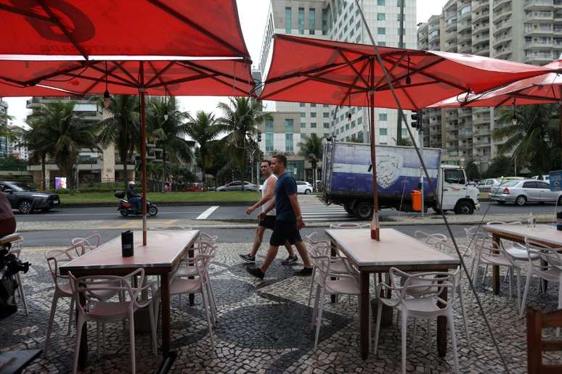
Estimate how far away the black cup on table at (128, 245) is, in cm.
343.2
